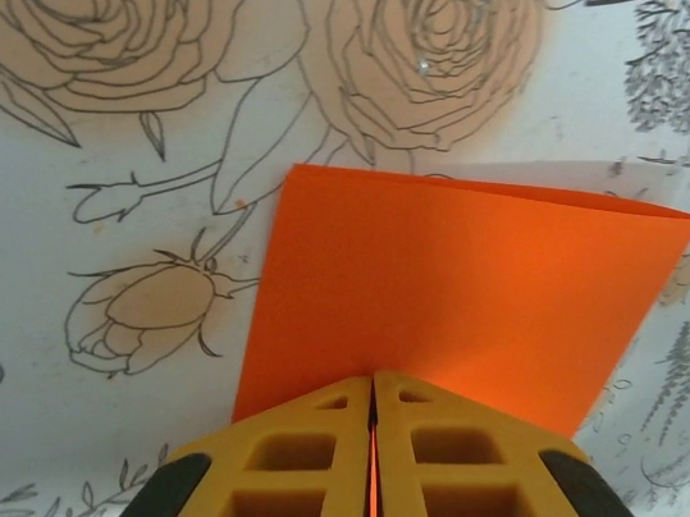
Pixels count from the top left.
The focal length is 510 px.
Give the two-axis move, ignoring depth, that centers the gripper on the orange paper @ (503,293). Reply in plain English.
Slide 2.4 centimetres to the right and 1.7 centimetres up.
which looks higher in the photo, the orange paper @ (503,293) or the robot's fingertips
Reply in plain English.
The orange paper @ (503,293) is higher in the photo.
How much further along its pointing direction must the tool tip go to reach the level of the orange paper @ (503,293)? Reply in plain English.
About 1.0 centimetres.
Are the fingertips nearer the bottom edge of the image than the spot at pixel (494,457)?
No.
